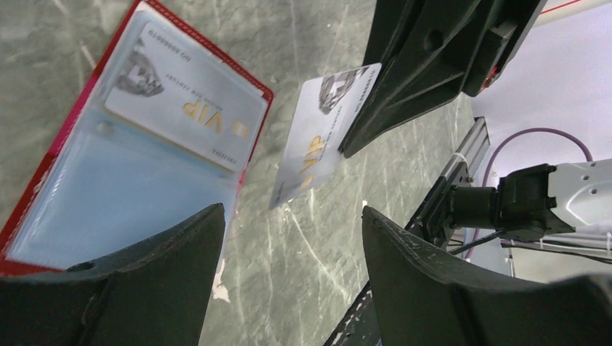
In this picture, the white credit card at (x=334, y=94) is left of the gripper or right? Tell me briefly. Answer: For alignment with the white credit card at (x=334, y=94), the direction of travel is right.
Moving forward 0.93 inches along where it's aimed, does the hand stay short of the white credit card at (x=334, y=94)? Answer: yes
